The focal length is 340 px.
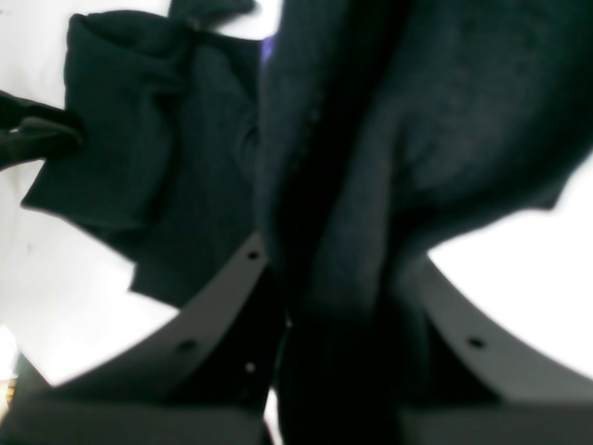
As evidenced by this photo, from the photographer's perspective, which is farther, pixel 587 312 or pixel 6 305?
pixel 6 305

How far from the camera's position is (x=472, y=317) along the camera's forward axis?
0.06 metres

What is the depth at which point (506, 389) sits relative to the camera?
0.04 metres

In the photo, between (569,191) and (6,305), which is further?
(6,305)

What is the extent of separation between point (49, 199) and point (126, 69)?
0.14 m

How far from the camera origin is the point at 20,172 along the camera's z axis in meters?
0.43

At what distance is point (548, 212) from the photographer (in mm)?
165

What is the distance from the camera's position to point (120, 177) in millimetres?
322

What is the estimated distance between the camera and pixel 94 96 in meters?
0.34

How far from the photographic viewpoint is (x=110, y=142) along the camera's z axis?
33.1 centimetres

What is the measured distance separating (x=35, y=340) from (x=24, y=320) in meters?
0.03

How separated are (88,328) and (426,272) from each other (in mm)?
356

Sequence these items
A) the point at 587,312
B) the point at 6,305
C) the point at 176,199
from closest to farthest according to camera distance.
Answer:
the point at 587,312
the point at 176,199
the point at 6,305

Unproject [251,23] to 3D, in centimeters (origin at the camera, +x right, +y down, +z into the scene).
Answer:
(-3.5, -15.8, 27.4)

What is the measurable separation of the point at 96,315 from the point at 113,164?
5.52 inches

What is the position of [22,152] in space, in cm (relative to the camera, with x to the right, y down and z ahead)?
(-23.8, -6.1, 32.1)

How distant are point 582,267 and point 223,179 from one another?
22.2cm

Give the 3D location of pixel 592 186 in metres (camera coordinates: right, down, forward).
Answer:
(0.150, -0.018, 0.156)

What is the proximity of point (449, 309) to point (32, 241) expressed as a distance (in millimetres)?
463

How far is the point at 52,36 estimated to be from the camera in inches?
17.29

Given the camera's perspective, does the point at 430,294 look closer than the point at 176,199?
Yes

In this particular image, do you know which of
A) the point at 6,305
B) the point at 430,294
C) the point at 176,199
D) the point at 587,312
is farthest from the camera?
the point at 6,305

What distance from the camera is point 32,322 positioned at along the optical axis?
0.38 metres
